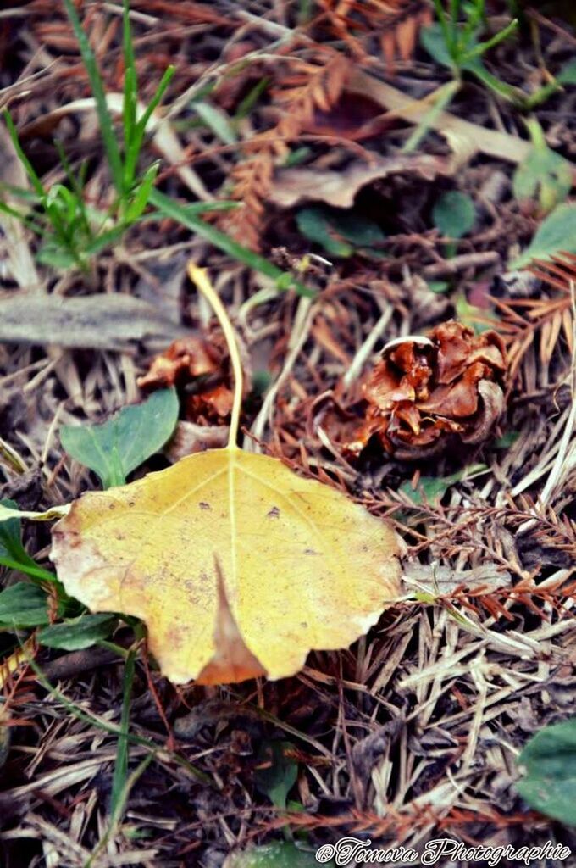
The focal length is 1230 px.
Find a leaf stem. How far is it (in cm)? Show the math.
Pixel: (229, 340)
Opposite edges: (193, 262), (237, 447)
Size in pixels = sqrt((237 - 193)^2 + (447 - 262)^2) = 190 px
True size ≈ 3.6 cm
Depth = focal length * true size / size in pixels = 1230 * 3.6 / 190 = 23.3 cm
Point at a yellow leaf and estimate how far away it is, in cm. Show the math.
Pixel: (228, 558)
Opposite edges: (55, 531), (398, 586)
Size in pixels = sqrt((398 - 55)^2 + (586 - 531)^2) = 347 px
True size ≈ 5.6 cm
Depth = focal length * true size / size in pixels = 1230 * 5.6 / 347 = 19.9 cm
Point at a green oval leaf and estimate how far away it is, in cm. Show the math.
Pixel: (123, 437)
Opposite edges: (76, 460), (177, 408)
Size in pixels = sqrt((177 - 76)^2 + (460 - 408)^2) = 114 px
True size ≈ 2.0 cm
Depth = focal length * true size / size in pixels = 1230 * 2.0 / 114 = 21.6 cm
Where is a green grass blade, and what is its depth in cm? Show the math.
Pixel: (122, 737)
Opposite edges: (113, 815), (133, 649)
Size in pixels = sqrt((133 - 113)^2 + (815 - 649)^2) = 167 px
True size ≈ 2.6 cm
Depth = focal length * true size / size in pixels = 1230 * 2.6 / 167 = 19.1 cm
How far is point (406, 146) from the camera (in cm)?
24.4
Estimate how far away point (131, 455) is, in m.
0.216
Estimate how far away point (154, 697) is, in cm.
19.5
